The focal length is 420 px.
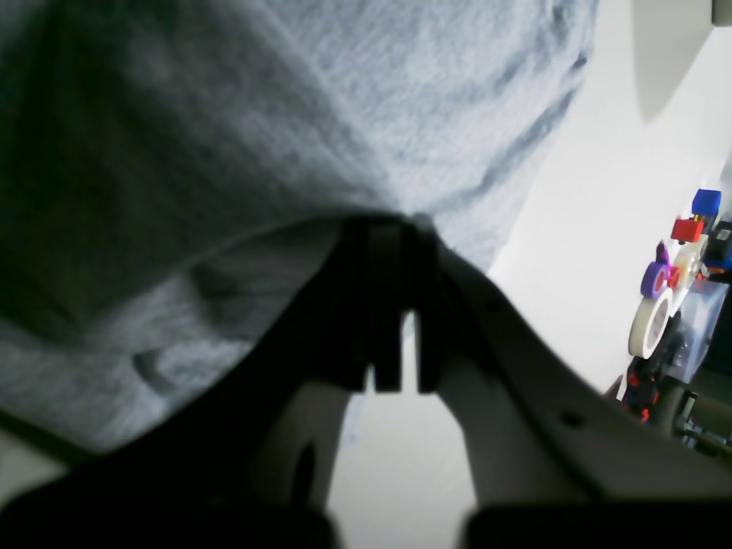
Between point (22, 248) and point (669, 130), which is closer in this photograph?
point (22, 248)

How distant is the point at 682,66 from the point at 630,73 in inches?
5.98

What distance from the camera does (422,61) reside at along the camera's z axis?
19.0 cm

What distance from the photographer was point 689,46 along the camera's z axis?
0.441m

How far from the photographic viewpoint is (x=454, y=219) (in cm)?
24.0

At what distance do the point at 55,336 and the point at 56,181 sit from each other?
1.75 inches

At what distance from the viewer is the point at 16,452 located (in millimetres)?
136

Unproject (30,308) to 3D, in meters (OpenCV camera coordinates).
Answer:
(-0.091, 0.009, 0.123)

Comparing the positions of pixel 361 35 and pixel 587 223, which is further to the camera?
pixel 587 223

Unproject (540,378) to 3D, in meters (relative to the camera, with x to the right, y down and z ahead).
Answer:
(0.027, 0.016, 0.063)

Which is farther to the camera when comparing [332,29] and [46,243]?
[332,29]

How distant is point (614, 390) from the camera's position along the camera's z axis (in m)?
0.621

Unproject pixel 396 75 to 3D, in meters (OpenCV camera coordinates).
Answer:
(0.014, -0.088, 0.185)

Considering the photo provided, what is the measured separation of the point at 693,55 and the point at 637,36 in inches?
7.29

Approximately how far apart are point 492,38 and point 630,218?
0.350 m

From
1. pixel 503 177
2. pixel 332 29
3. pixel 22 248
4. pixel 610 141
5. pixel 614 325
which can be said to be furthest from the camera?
pixel 614 325

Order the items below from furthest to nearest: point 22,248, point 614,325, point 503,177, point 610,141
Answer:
point 614,325 > point 610,141 > point 503,177 > point 22,248

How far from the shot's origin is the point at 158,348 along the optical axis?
0.147m

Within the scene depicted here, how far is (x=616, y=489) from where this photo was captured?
0.148 feet

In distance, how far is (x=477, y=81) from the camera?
0.735ft

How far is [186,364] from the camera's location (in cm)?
15.3

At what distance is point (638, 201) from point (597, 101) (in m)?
0.191

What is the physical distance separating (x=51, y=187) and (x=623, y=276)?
56.6 centimetres
